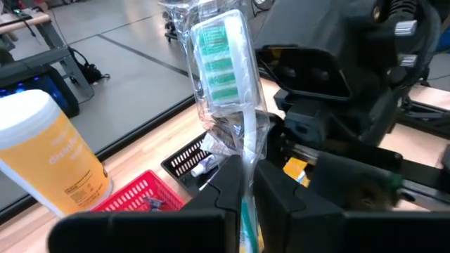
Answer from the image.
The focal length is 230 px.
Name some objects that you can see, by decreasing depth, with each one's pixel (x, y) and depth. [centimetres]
- black bag: [90, 72], 270.5 cm
- white toothpaste tube: [207, 164], 44.5 cm
- black plastic basket: [179, 165], 44.4 cm
- red plastic basket: [130, 197], 39.4 cm
- yellow disinfectant wipes canister: [41, 151], 31.7 cm

